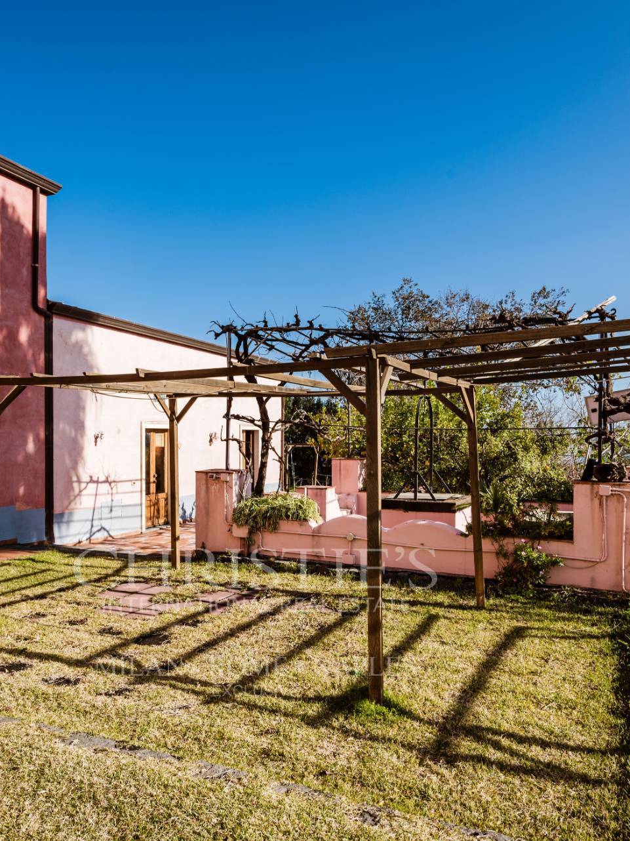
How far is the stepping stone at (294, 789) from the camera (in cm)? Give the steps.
Opposite edges: (269, 788), (325, 793)
Real size ≈ 27.0 cm
Size in the image = sqrt((325 - 269)^2 + (793 - 788)^2) = 56 px
Focal length ≈ 610 px
Distance from the camera = focal length * real size / size in the image = 610 * 27.0 / 56 = 294.1 cm
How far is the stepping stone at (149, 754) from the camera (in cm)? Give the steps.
Opposite edges: (125, 752), (175, 756)
Real size ≈ 27.4 cm
Size in the image = sqrt((175 - 125)^2 + (756 - 752)^2) = 50 px
Distance from the camera = focal length * real size / size in the image = 610 * 27.4 / 50 = 334.3 cm
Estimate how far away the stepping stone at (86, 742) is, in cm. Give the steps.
Opposite edges: (64, 739), (115, 746)
Real size ≈ 29.0 cm
Size in the image = sqrt((115 - 64)^2 + (746 - 739)^2) = 51 px
Distance from the camera = focal length * real size / size in the image = 610 * 29.0 / 51 = 346.9 cm
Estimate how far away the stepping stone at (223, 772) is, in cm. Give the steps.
Opposite edges: (196, 766), (245, 778)
Real size ≈ 26.0 cm
Size in the image = sqrt((245 - 196)^2 + (778 - 766)^2) = 50 px
Distance from the camera = focal length * real size / size in the image = 610 * 26.0 / 50 = 317.2 cm
